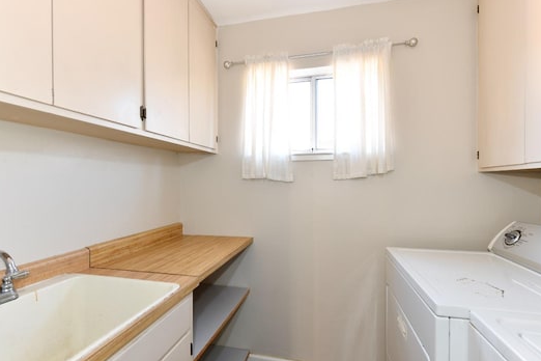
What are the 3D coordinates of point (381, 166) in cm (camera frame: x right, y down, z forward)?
(74, -9, 174)

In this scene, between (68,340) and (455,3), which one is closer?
(68,340)

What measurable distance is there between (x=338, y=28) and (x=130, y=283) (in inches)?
80.2

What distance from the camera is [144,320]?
76 centimetres

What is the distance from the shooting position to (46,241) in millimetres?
1087

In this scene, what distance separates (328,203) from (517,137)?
1.05m

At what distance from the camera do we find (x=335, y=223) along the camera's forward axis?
6.05 ft

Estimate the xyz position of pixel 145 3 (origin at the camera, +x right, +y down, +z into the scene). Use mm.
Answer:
(-613, -864, 1248)

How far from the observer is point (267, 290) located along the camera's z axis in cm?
193

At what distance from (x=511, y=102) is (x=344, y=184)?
959mm

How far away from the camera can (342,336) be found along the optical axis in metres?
1.82

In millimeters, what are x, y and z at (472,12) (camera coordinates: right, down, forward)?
(1293, -1074, 1701)

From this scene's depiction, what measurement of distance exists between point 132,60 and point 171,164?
0.94m

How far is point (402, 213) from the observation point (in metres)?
1.76

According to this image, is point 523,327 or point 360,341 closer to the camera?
point 523,327

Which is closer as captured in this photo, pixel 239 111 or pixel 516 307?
pixel 516 307

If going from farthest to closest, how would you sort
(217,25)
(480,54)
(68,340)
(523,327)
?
(217,25) > (480,54) > (68,340) > (523,327)

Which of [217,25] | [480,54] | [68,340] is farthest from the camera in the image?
[217,25]

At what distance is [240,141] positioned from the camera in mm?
2006

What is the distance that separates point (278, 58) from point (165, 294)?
171cm

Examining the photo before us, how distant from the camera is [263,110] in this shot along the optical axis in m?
1.92

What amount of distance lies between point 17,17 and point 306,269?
6.23ft

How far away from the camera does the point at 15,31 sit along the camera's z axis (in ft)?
2.41
